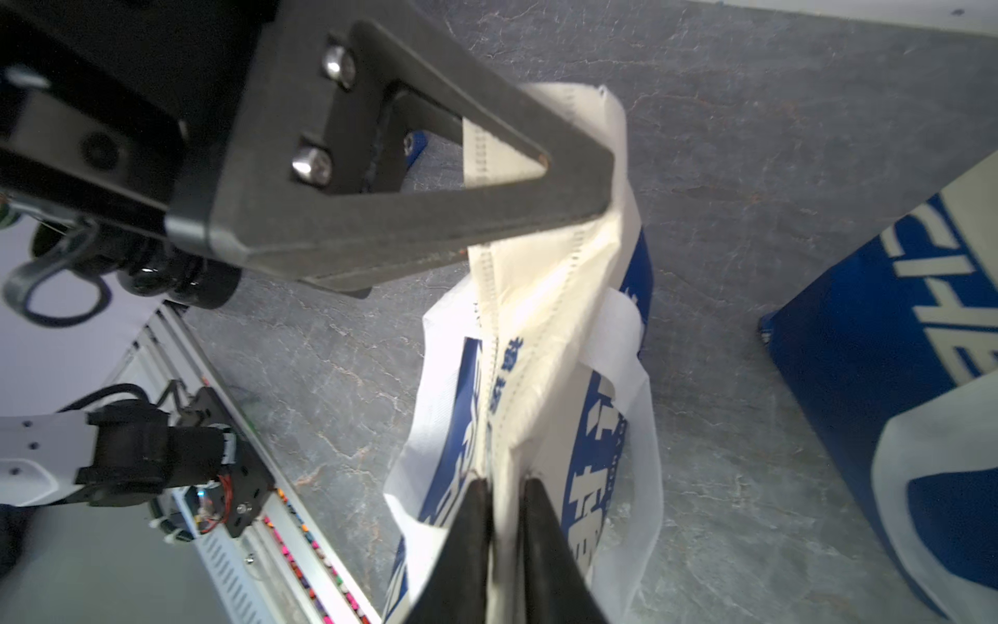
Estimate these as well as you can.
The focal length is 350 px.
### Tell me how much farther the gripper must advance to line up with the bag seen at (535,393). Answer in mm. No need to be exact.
7 millimetres

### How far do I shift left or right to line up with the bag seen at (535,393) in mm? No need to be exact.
Right: 8 millimetres

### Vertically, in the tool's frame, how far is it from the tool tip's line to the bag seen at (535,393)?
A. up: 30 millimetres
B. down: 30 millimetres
A

